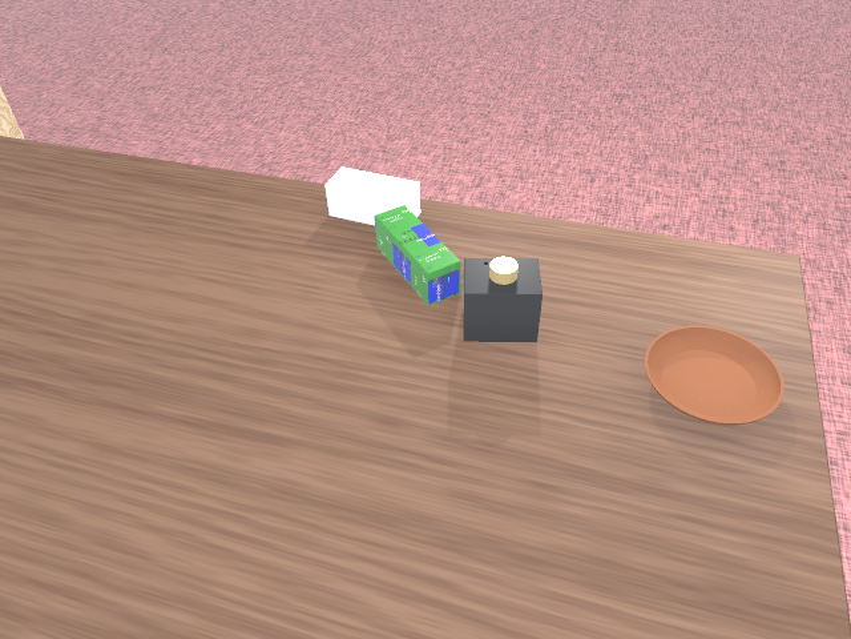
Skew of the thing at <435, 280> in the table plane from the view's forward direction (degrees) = 28
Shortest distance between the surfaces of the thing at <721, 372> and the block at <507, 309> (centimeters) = 10
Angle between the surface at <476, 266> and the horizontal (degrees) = 0
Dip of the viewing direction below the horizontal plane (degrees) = 43
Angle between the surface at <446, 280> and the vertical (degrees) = 0
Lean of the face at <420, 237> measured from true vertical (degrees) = 90
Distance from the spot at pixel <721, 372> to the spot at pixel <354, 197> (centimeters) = 41
